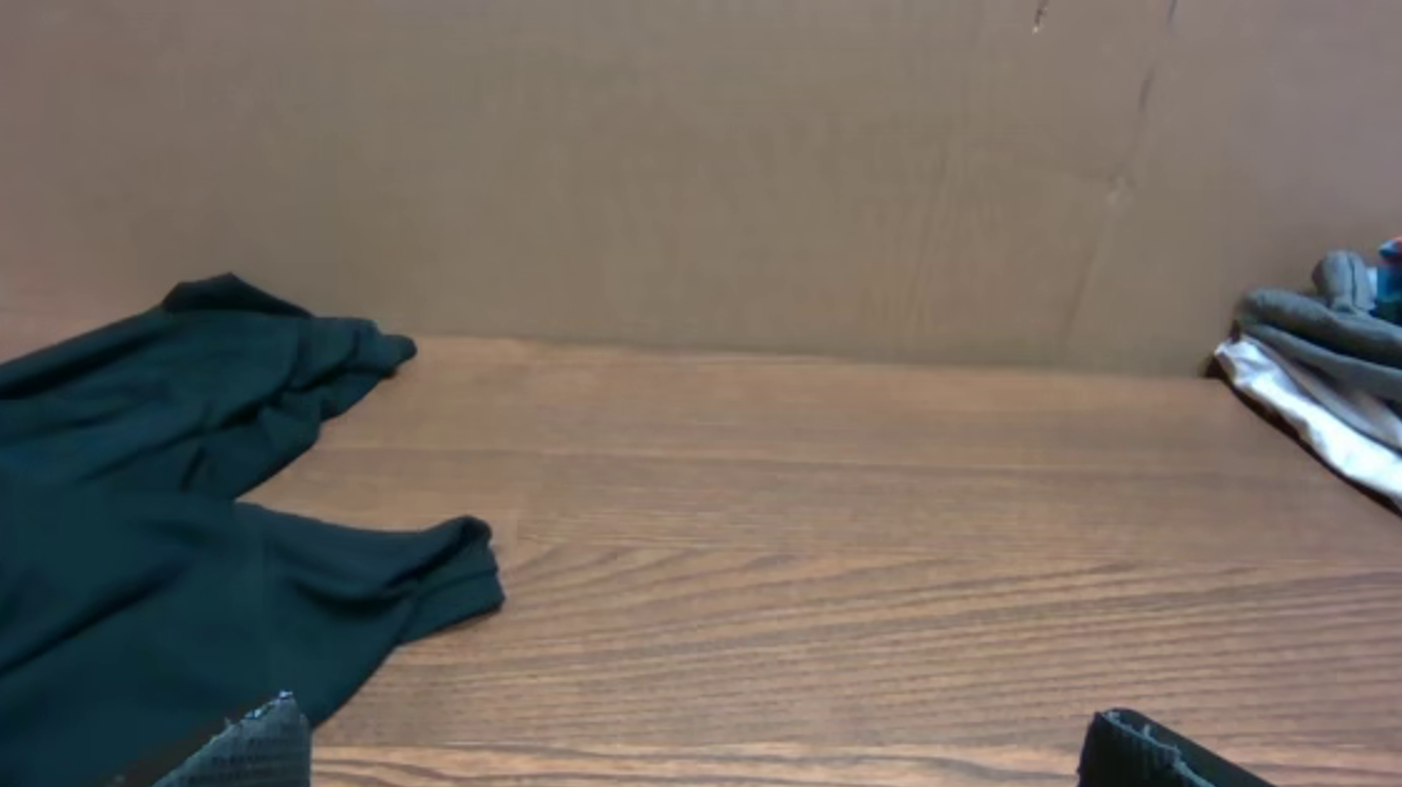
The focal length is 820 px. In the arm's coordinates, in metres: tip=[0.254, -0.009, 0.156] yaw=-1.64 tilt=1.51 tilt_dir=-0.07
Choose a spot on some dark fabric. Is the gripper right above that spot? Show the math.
Dark fabric: pixel (123, 603)
Spot straight below the gripper: below the image
Gap right in the image ≈ -0.211 m
Gap up in the image ≈ 0.176 m
Image right, in the arm's axes = (cos(yaw), sin(yaw)) = (cos(-1.64), sin(-1.64)) = (-0.069, -0.998)
Image up, in the arm's axes = (-sin(yaw), cos(yaw)) = (0.998, -0.069)
Move = gap right * image right + gap up * image up = -0.211 * (-0.069, -0.998) + 0.176 * (0.998, -0.069) = (0.190, 0.198) m
New position = tip + move = (0.254, -0.009) + (0.190, 0.198) = (0.444, 0.189) m
Distance to move = sqrt(0.190^2 + 0.198^2) = 0.274 m
Lined up (within 0.02 m)? 0.274 >= 0.02, so no
